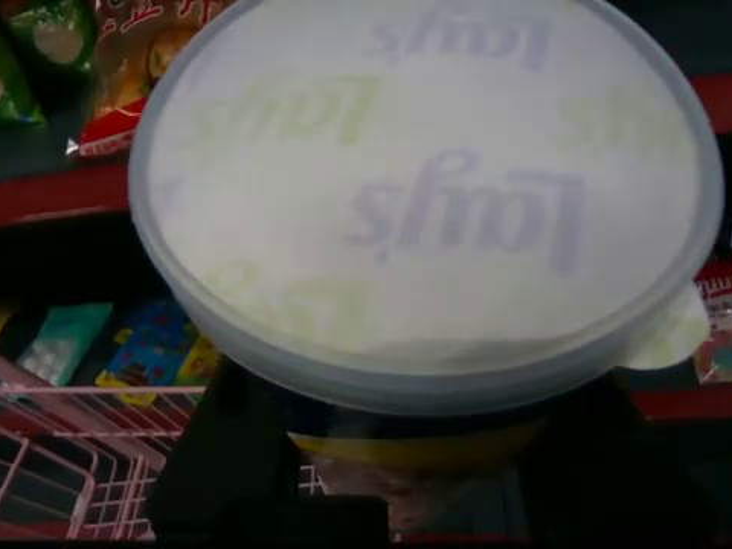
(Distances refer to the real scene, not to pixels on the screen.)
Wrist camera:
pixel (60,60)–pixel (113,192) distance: 272 mm
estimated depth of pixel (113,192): 434 mm
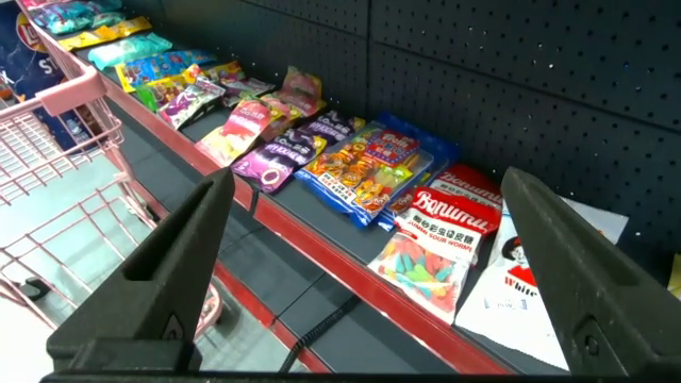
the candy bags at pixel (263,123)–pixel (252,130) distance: 24 mm
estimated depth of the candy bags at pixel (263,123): 684 mm
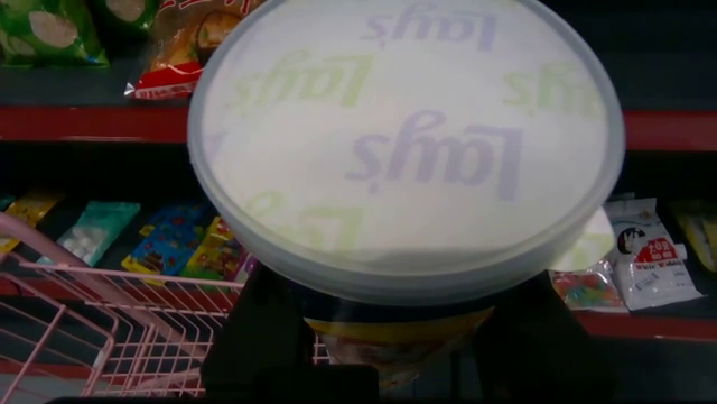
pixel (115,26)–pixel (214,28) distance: 269 mm
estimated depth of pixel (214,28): 420 mm
